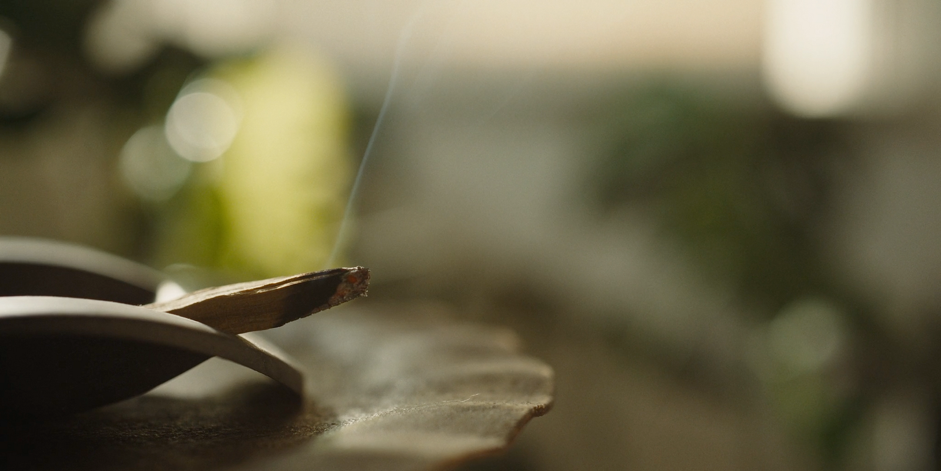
From the look of it, the pale wooden stick near (268, 299) is 19.3 centimetres from the camera.
Between point (70, 319) and point (36, 266), the one closer to the camera is point (70, 319).
As for point (74, 323) and point (312, 285), the farther away is point (312, 285).
